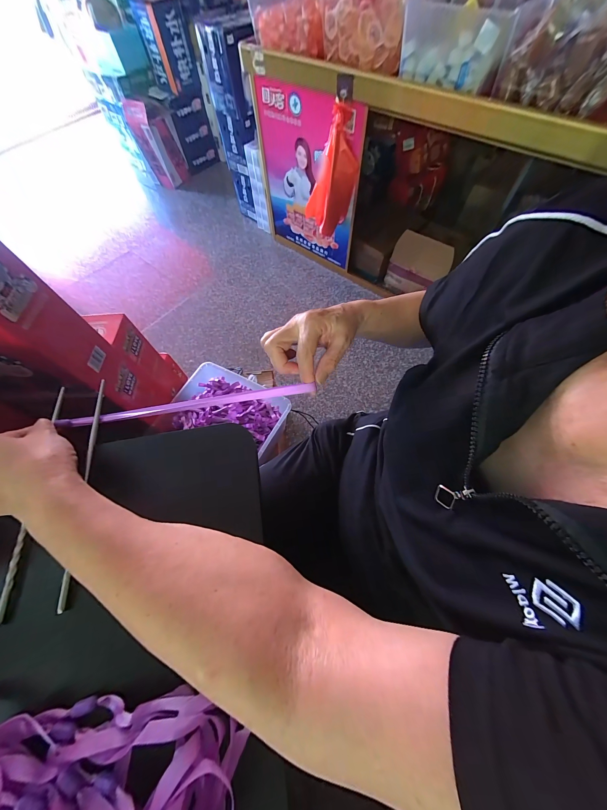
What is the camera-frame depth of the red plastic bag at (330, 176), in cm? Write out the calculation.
Edges: (352, 108), (318, 232)
Actual span across the line of sight: about 51.7 cm
Span in pixels = sqrt((352 - 318)^2 + (232 - 108)^2) = 129 px
Focal length: about 260 px
Depth = focal length * actual span / span in pixels = 260 * 51.7 / 129 = 104.2 cm
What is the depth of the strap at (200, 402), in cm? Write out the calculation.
Edges: (54, 425), (316, 387)
Actual span across the line of sight: about 28.7 cm
Span in pixels = sqrt((316 - 54)^2 + (425 - 387)^2) = 265 px
Depth = focal length * actual span / span in pixels = 260 * 28.7 / 265 = 28.2 cm
